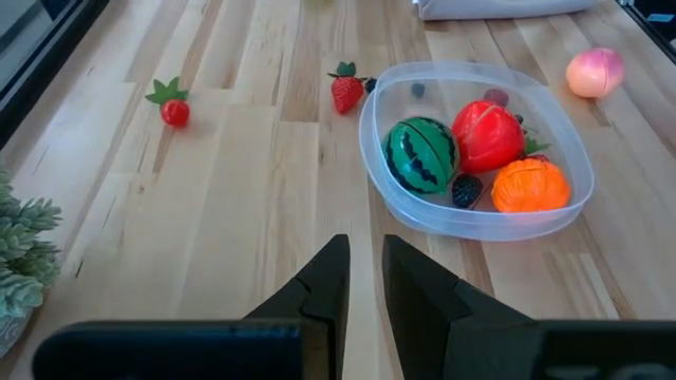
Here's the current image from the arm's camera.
What's the range from the camera to the spot at pixel column 282, row 105? A rough figure will do. Reply in plain English.
The depth of the spot at pixel column 282, row 105 is 345 millimeters.
Find the depth of the spot at pixel column 450, row 310. A rough figure will do. Reply in plain English.
The camera sees the spot at pixel column 450, row 310 at a depth of 62 millimeters.
Farther one, the spot at pixel column 43, row 179 or the spot at pixel column 458, row 51? Reply in plain English.
Between the spot at pixel column 43, row 179 and the spot at pixel column 458, row 51, the object deeper in the scene is the spot at pixel column 458, row 51.
